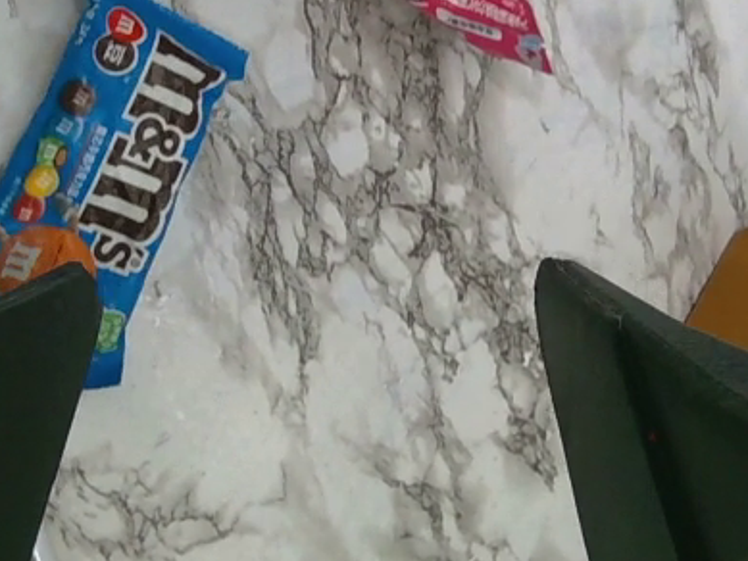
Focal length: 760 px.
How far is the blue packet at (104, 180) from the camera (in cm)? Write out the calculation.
Physical span ≈ 5.3 cm
Endpoints: (19, 142), (171, 211)
Apparent span = √((171 − 19)² + (211 − 142)²) = 167 px
Distance = focal length × physical span / apparent span = 760 × 5.3 / 167 = 24.1 cm
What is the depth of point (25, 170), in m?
0.239
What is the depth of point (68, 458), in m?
0.267
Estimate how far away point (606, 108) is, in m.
0.430
